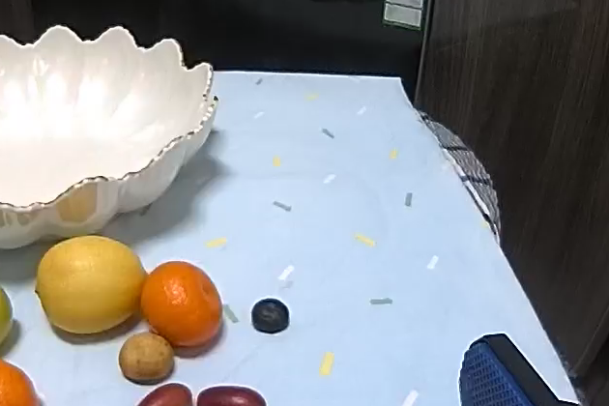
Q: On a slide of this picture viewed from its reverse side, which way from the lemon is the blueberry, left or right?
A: left
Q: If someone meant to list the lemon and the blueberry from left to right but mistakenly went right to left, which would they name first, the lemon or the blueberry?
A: the blueberry
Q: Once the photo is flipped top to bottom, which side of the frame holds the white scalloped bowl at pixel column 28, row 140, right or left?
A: left
